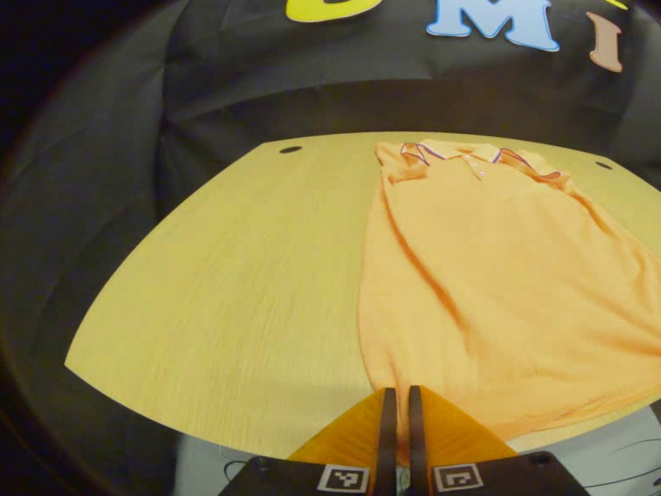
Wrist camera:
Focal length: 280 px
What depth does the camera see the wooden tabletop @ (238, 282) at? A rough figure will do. 0.26 m
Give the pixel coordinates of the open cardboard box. I can't tell, because I don't see any open cardboard box.
